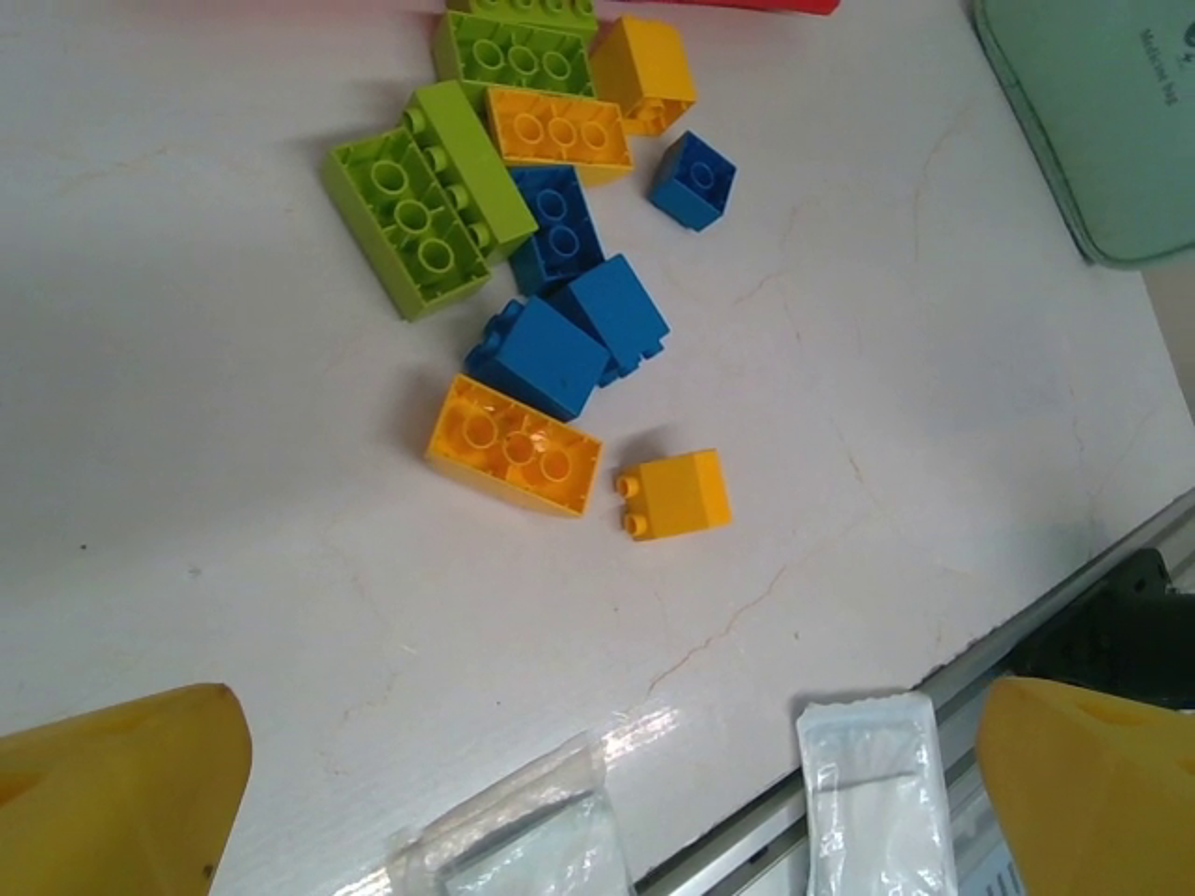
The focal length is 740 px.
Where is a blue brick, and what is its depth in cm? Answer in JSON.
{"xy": [695, 176], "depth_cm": 35.0}
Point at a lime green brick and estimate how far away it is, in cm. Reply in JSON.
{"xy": [421, 251], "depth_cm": 26.2}
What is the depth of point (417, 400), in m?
0.274
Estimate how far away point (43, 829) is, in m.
0.062
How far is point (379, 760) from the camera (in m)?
0.244
